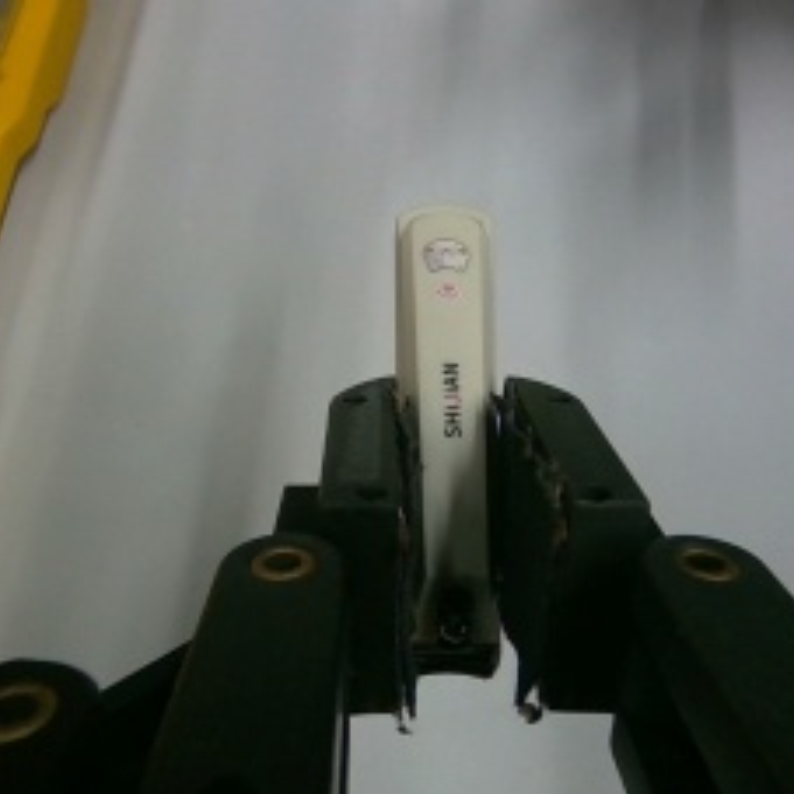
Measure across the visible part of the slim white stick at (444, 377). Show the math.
Actual size ≈ 5.8 cm
Edges: (441, 207), (451, 672)
Size in the image = √((451 − 441)² + (672 − 207)²) = 465 px
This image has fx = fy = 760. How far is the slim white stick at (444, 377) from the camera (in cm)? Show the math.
Distance from the camera = focal length × actual size / size in the image = 760 × 5.8 / 465 = 9.5 cm
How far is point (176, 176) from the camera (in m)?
0.289
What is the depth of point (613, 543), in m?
0.074
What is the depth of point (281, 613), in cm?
6.4
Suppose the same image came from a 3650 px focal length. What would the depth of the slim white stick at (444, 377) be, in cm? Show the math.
Distance from the camera = focal length × actual size / size in the image = 3650 × 5.8 / 465 = 45.5 cm
